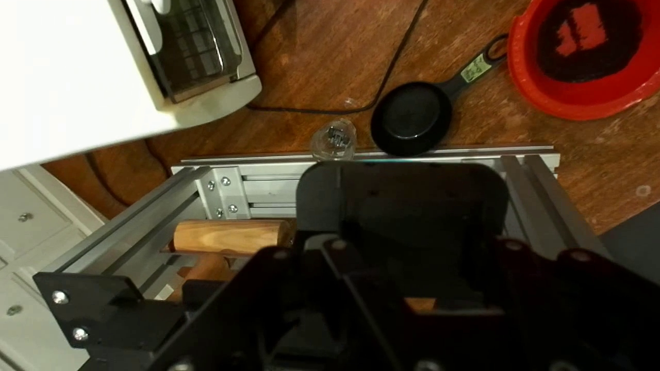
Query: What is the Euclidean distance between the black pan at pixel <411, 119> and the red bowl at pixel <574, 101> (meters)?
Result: 0.163
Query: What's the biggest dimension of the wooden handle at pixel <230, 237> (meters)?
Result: 0.118
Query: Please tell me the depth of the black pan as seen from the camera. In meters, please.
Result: 0.447
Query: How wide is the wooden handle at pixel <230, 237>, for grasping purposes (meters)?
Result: 0.034
